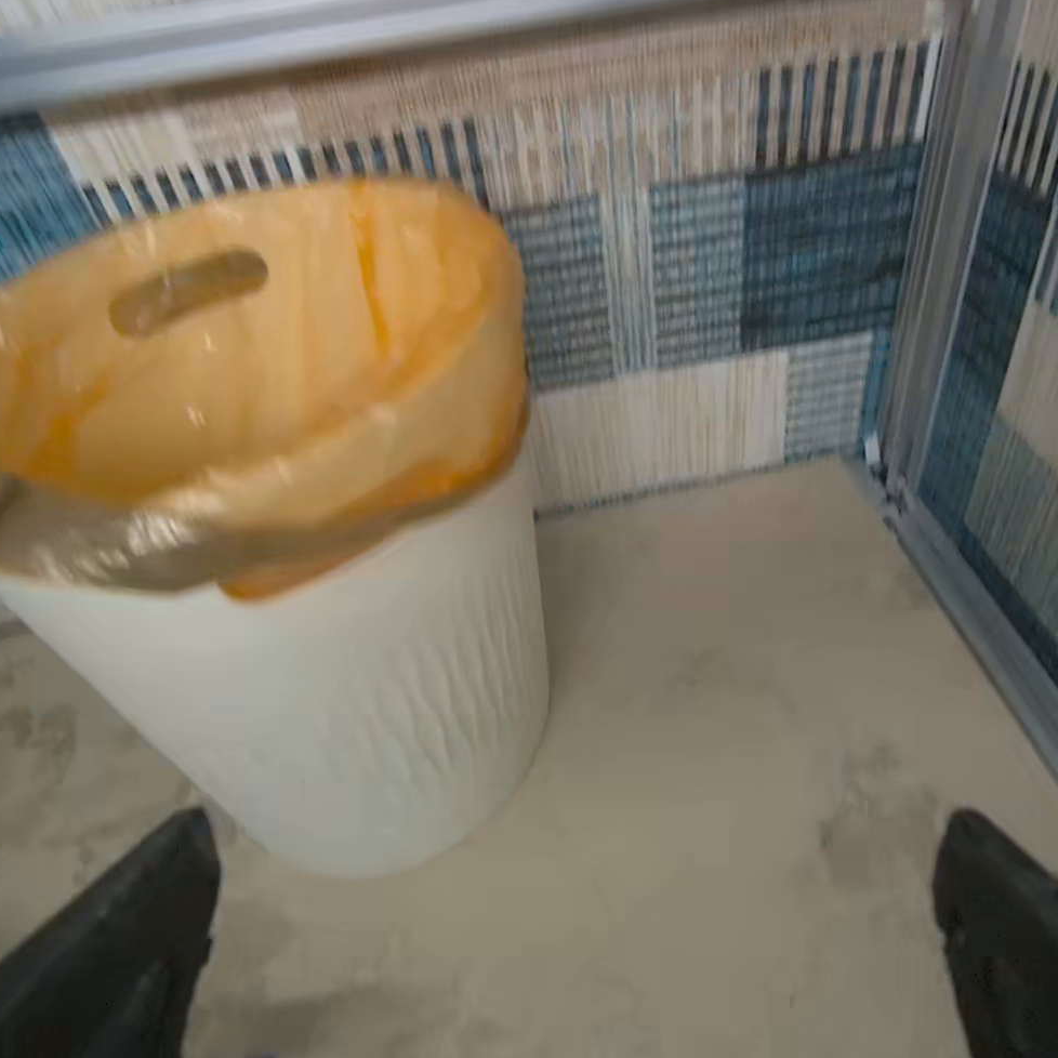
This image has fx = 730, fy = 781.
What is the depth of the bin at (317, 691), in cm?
29.4
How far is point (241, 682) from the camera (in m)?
0.287
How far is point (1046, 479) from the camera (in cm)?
49.1
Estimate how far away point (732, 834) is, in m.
0.426
